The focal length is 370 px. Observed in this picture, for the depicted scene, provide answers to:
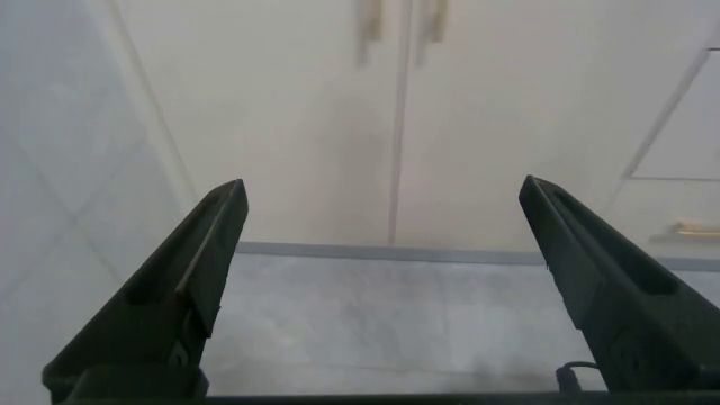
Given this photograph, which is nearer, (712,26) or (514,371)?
(712,26)

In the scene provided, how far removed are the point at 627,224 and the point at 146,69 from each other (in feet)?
2.817

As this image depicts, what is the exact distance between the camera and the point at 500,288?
820 millimetres

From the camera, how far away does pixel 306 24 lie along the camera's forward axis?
18.60 inches

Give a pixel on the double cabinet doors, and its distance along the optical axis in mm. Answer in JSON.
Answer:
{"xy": [394, 101], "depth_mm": 537}

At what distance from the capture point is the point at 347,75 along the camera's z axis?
515 mm

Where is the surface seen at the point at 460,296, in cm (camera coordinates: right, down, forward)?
(22.5, 19.6, 80.8)

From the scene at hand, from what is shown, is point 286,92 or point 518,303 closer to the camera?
point 286,92

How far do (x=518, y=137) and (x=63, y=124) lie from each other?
2.007 feet

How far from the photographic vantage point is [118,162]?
53.3cm

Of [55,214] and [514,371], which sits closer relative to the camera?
[55,214]

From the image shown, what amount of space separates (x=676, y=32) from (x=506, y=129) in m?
0.224

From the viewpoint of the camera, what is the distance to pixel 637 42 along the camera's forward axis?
18.25 inches

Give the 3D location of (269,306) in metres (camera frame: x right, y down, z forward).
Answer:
(-0.194, 0.217, 0.806)

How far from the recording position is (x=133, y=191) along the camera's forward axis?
0.576 m

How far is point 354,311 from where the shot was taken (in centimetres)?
79.3

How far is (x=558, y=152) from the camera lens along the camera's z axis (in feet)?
1.907

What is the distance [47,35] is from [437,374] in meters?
0.770
